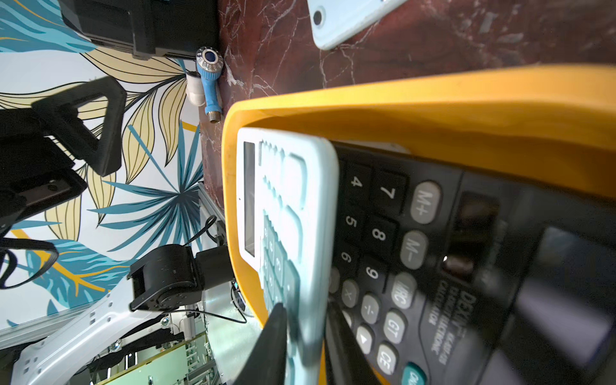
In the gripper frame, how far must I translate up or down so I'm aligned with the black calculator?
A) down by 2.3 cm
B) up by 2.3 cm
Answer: B
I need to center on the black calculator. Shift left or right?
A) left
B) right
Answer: B
